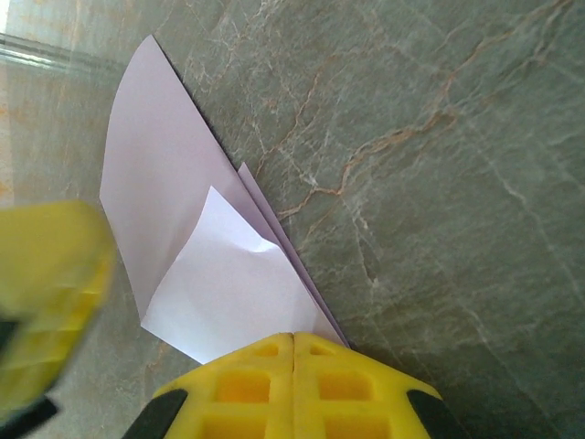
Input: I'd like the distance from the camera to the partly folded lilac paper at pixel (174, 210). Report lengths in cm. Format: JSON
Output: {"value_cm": 15.2}
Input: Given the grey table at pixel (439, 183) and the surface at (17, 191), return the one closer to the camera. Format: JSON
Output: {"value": "grey table at pixel (439, 183)"}
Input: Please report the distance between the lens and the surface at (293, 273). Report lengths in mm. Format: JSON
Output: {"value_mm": 98}
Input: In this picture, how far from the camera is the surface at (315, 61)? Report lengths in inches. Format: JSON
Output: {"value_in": 3.6}
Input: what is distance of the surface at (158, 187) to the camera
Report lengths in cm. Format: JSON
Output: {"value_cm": 16.3}
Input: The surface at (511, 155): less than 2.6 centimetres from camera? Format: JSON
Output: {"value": false}
